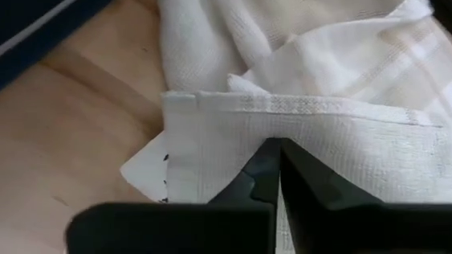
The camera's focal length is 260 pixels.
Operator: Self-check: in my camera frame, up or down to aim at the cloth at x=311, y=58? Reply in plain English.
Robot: Seen from the hand camera, aiming at the cloth at x=311, y=58 calls for a shift up.
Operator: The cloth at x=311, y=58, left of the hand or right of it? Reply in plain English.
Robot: With respect to the fingers, the cloth at x=311, y=58 is located on the right.
